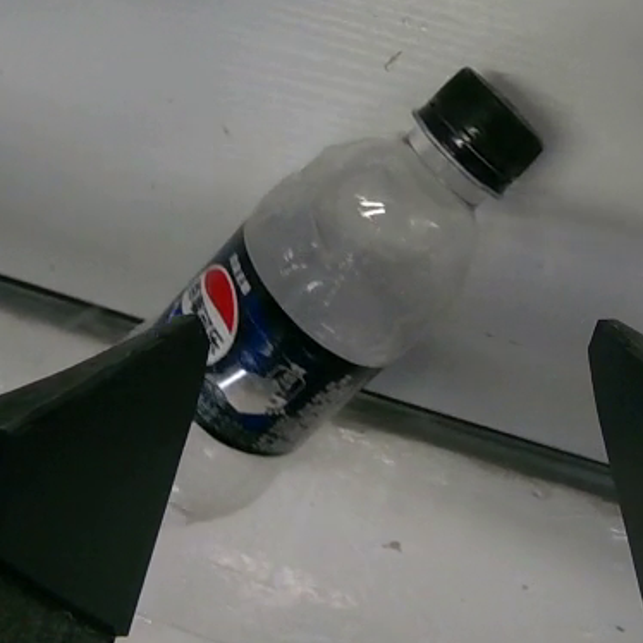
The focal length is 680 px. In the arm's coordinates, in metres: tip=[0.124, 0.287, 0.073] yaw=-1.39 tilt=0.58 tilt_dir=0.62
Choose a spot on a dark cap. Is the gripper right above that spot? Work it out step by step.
Dark cap: at (468, 117)
Where the gripper would land: (448, 258)
Error right in the picture ≈ 0.008 m
Error up in the picture ≈ 0.042 m
Picture right, in the arm's axes = (cos(yaw), sin(yaw)) = (cos(-1.39), sin(-1.39)) = (0.180, -0.984)
Picture up, in the arm's axes = (-sin(yaw), cos(yaw)) = (0.984, 0.180)
Move = error right × picture right + error up × picture up = 0.008 × (0.180, -0.984) + 0.042 × (0.984, 0.180) = (0.043, 0.000) m
Target = tip + move = (0.124, 0.287) + (0.043, 0.000) = (0.167, 0.287) m
Distance to move = √(0.043² + 0.000²) = 0.043 m
Lined up (within 0.02 m)? 0.043 ≥ 0.02, so no
